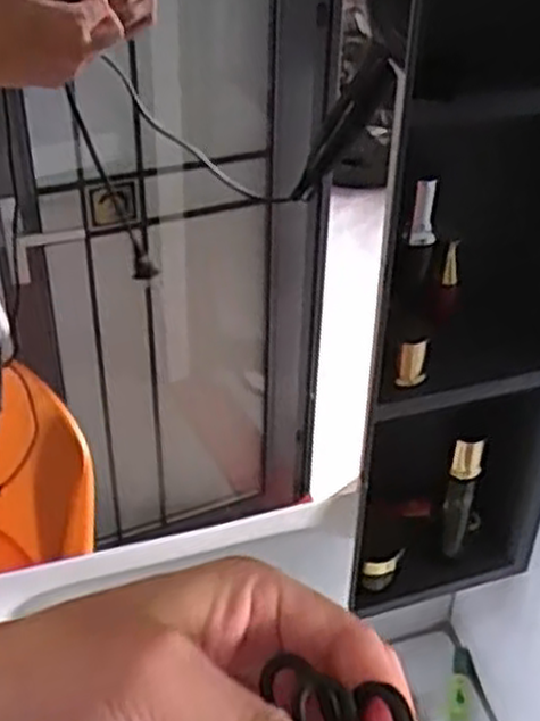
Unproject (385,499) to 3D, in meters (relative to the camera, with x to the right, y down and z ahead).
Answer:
(0.121, 0.140, 0.945)

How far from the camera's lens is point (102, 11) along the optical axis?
72.5cm

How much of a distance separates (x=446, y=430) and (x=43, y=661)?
669 mm

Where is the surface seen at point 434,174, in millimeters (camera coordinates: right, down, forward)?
(128, -144, 674)

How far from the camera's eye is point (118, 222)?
1619 mm

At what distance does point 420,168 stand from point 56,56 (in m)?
0.302

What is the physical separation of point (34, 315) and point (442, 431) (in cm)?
96.5

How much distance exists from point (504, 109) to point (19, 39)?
1.234ft

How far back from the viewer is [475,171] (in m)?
0.672

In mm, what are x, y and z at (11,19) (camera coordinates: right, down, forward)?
(-202, -268, 693)

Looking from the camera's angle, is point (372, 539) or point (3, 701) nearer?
point (3, 701)

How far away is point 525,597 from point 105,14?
0.681 metres

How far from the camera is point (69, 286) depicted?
1708 millimetres

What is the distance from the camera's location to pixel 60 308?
1783 millimetres

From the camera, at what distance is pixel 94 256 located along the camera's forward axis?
1649mm

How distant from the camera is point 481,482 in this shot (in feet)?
2.933

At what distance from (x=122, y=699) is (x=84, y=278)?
1.492 meters

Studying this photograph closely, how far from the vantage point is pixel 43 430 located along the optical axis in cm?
138.6

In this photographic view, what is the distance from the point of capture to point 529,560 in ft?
2.974
